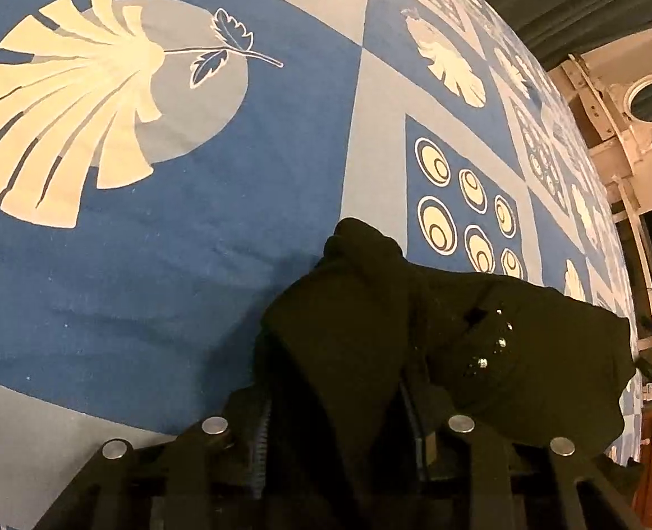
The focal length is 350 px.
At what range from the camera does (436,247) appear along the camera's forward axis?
0.608 feet

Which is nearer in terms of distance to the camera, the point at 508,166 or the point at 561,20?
the point at 508,166

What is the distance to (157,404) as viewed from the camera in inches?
3.45

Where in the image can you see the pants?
(504, 340)

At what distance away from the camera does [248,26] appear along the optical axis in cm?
15.7

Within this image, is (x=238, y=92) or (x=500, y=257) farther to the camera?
(x=500, y=257)

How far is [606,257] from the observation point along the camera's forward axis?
23.36 inches

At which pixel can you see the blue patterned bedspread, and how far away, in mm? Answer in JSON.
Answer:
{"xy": [111, 233], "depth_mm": 94}

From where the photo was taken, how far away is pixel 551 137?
21.06 inches

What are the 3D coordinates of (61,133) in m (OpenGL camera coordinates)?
(-0.095, 0.048, -0.090)

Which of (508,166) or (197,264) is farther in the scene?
(508,166)

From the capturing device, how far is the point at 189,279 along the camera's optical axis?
0.106 m

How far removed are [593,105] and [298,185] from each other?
2.807 meters

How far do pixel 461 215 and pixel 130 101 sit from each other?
198mm

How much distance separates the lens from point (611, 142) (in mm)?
1633

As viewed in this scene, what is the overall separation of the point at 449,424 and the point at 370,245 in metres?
0.079

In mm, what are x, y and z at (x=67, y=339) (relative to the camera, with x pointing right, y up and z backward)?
(-75, -21, -77)

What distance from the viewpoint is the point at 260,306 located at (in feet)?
0.386

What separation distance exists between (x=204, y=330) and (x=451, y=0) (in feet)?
2.392
